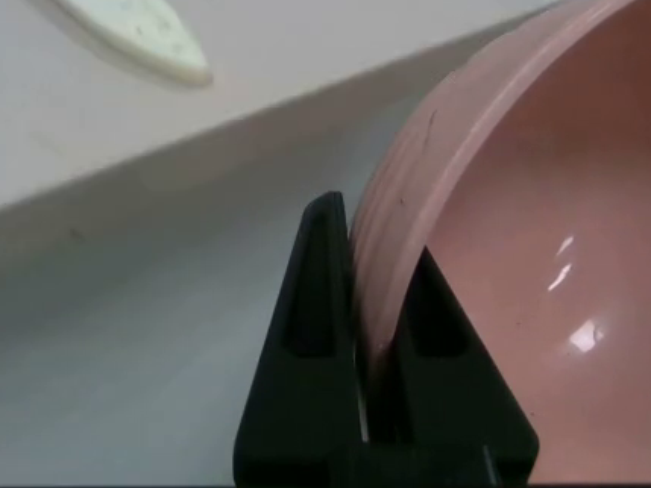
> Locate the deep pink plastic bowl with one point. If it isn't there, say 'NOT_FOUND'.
(565,222)
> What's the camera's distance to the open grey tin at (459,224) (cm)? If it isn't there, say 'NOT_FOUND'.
NOT_FOUND
